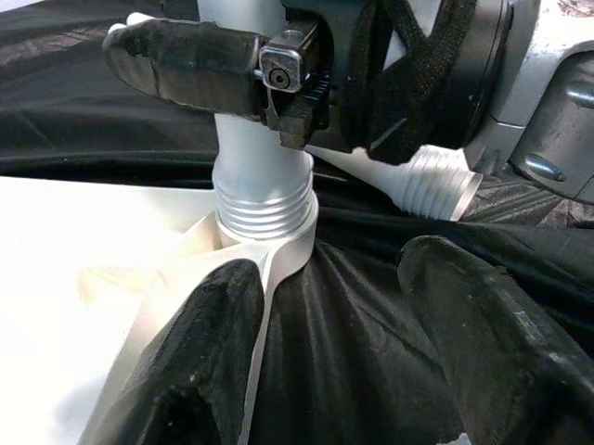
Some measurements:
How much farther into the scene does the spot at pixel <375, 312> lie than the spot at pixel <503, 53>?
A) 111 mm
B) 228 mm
A)
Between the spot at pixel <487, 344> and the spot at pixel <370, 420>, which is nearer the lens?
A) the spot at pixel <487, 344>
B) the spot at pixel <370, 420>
A)
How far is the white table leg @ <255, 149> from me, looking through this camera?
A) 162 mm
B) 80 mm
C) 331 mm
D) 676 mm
A)
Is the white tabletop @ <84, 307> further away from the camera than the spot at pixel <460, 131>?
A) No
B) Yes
B)
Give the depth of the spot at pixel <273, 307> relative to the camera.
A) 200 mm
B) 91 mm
A)
